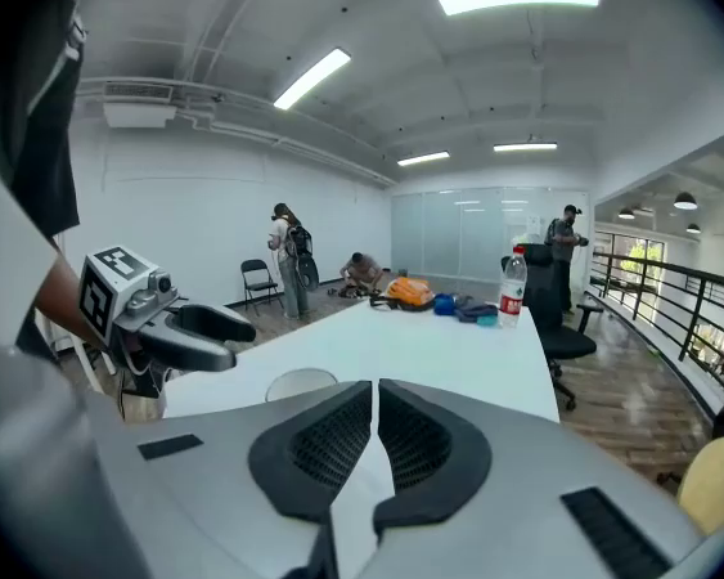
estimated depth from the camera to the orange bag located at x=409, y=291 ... 0.66 meters
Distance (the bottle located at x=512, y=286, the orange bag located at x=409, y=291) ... 0.33 meters
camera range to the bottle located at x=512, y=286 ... 0.46 meters
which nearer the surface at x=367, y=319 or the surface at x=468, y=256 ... the surface at x=367, y=319
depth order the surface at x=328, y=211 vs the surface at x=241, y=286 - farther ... the surface at x=328, y=211
